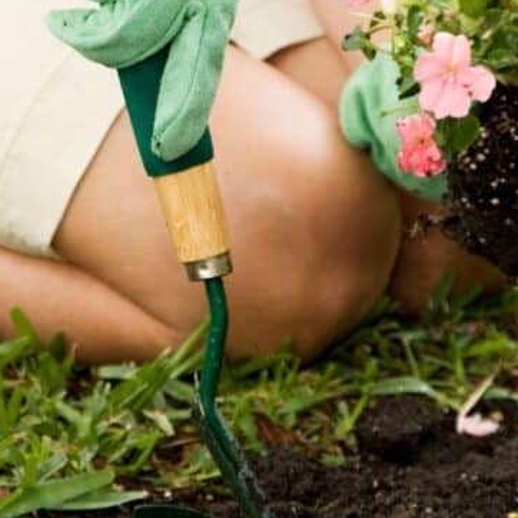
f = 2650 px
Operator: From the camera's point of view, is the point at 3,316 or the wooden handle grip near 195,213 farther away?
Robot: point at 3,316
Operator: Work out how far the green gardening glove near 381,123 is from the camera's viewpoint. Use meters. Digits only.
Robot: 1.34
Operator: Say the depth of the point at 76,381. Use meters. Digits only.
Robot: 1.41
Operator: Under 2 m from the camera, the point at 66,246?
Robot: Yep
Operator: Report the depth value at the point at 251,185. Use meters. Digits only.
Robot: 1.38
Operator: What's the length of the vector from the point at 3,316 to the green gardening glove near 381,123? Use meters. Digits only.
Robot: 0.23
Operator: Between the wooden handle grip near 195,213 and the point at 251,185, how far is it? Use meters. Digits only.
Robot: 0.18
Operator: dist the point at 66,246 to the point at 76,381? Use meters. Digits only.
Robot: 0.07
